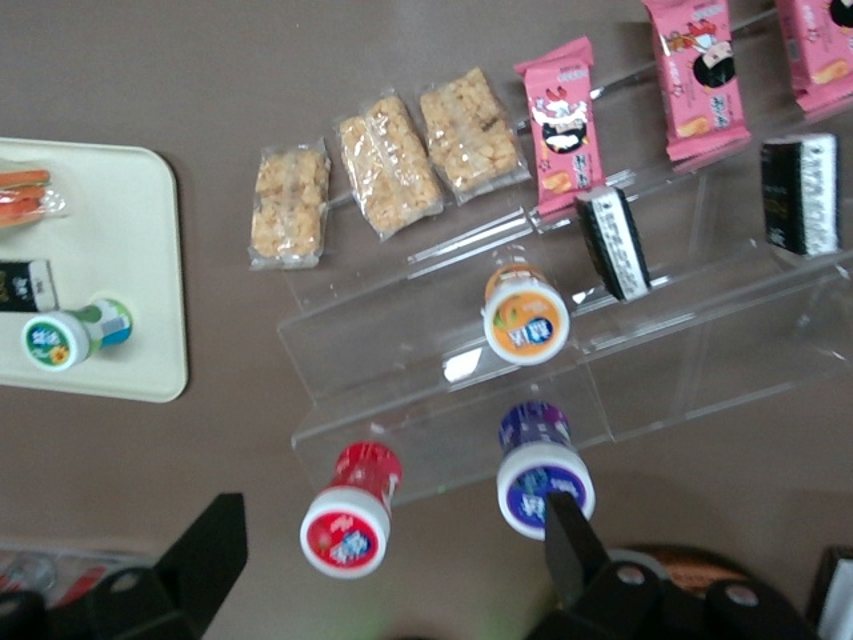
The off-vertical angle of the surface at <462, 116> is 70°.
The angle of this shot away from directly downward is 16°.
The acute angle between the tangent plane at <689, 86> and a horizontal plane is 0°.
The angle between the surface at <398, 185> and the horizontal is 24°.
